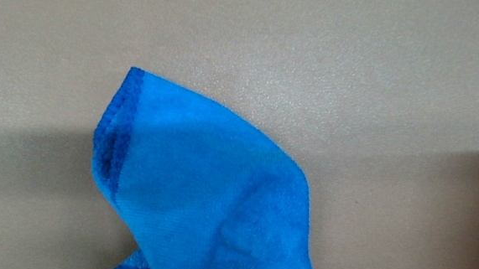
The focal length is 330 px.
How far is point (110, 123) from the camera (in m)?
0.136
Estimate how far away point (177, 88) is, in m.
0.138
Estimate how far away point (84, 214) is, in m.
0.157
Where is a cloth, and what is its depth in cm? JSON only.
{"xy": [211, 199], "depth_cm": 12.8}
